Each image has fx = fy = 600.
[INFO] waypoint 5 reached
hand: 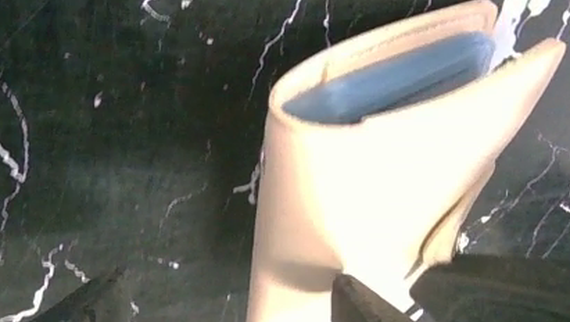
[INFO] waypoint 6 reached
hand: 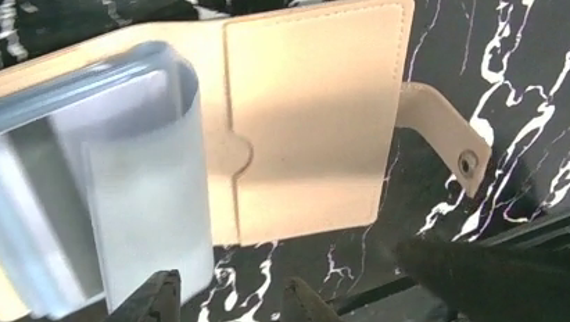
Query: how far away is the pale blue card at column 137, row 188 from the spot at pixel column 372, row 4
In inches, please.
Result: 3.6 inches
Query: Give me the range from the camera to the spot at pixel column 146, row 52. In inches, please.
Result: 6.7 inches
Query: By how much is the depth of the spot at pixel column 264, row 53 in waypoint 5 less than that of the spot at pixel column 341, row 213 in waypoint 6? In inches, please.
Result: 3.9 inches
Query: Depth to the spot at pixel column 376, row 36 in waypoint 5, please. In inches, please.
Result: 5.8 inches
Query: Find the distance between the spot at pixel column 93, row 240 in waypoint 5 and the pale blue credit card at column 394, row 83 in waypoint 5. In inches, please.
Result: 3.5 inches
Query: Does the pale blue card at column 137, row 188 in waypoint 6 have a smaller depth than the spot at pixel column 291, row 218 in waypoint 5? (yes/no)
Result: no
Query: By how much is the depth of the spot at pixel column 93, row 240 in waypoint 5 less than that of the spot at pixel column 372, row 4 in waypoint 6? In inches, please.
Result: 1.2 inches
